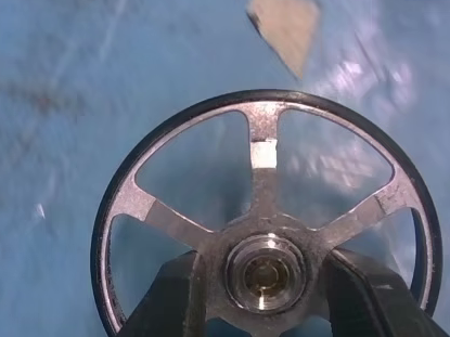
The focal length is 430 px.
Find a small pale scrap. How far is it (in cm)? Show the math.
Location: (284, 16)
Opposite edges: (252, 23), (312, 39)
Size in the image = sqrt((312 - 252)^2 + (39 - 23)^2) = 62 px
Actual size ≈ 2.1 cm
Distance from the camera = focal length * actual size / size in the image = 430 * 2.1 / 62 = 14.6 cm
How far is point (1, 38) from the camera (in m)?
0.149
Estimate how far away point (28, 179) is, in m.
0.140
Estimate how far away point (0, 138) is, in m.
0.143
